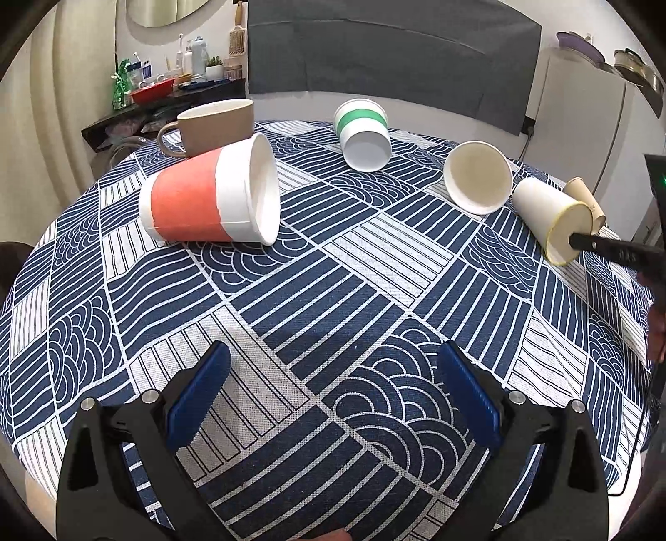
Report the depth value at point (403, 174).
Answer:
27.9 centimeters
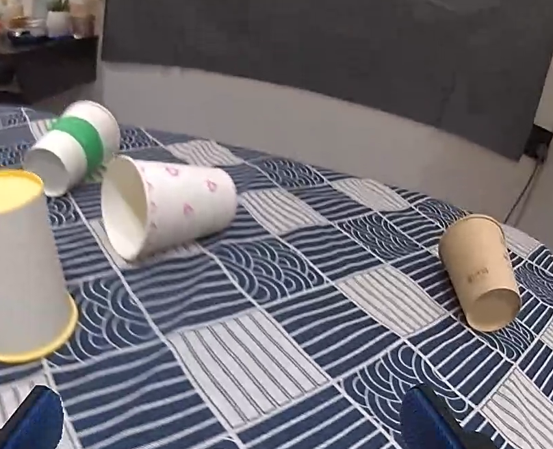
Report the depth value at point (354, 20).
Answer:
91.3 centimeters
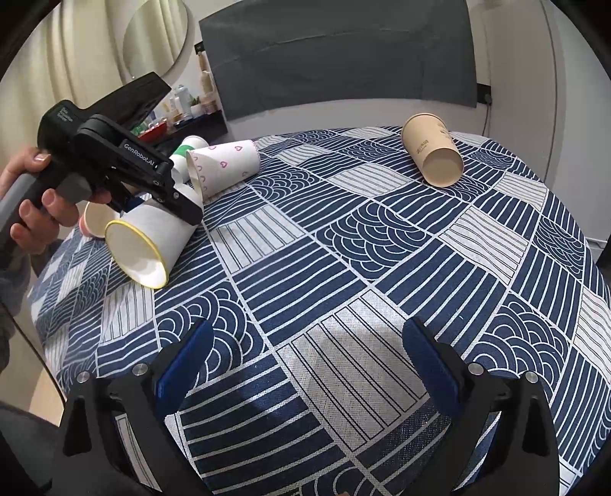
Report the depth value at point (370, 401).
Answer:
9.6 centimeters
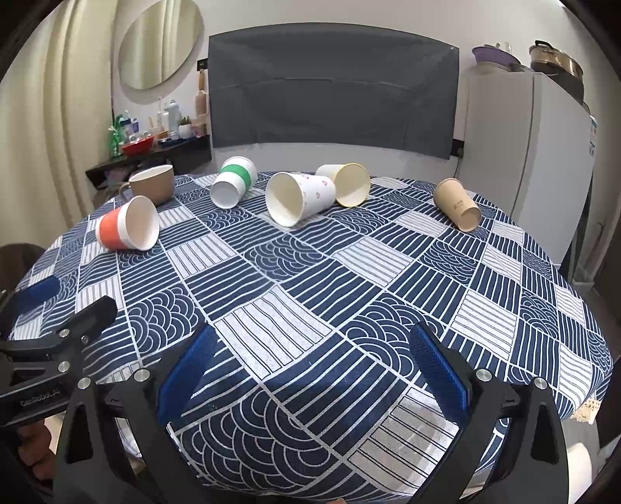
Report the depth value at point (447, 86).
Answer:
74.6 centimeters
